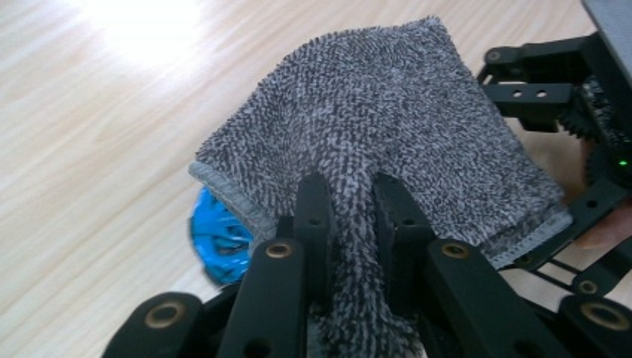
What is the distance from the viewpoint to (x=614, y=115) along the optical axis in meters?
0.129

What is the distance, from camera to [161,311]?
0.187ft

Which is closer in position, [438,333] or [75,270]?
[438,333]

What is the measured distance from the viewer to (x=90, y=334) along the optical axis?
0.528 feet

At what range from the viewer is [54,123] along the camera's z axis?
0.672 ft

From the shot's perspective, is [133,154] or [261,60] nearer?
[133,154]

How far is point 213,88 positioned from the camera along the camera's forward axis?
0.722 ft

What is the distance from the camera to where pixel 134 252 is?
177 millimetres

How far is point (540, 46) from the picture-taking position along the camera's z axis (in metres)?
0.154

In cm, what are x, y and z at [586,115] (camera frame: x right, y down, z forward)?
(11.8, -2.8, 14.0)

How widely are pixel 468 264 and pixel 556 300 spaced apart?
0.160 metres

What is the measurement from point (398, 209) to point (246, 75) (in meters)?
0.181

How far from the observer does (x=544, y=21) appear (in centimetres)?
26.1

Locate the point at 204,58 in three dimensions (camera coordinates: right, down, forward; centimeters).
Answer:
(-7.9, -8.6, 22.9)

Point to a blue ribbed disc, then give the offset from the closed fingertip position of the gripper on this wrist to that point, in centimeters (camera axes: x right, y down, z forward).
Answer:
(219, 242), offset (-5.9, 2.5, 5.0)

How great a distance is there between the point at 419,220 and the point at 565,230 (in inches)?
3.08

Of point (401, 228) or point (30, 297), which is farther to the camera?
point (30, 297)

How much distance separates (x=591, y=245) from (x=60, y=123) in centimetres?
29.1

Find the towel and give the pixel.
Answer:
(373, 112)
